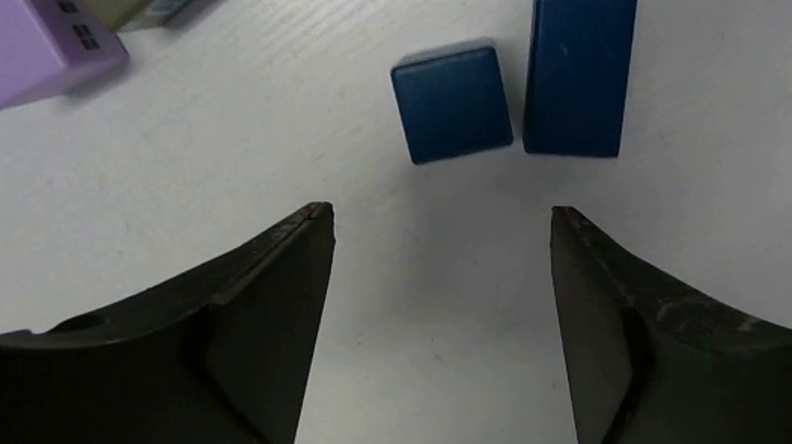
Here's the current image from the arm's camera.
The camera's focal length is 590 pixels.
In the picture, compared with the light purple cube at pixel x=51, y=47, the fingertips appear lower.
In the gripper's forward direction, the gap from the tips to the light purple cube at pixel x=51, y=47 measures 5 centimeters.
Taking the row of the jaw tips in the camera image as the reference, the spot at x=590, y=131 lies above it.
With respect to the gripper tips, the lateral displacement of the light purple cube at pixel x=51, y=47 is 11 centimeters to the left.
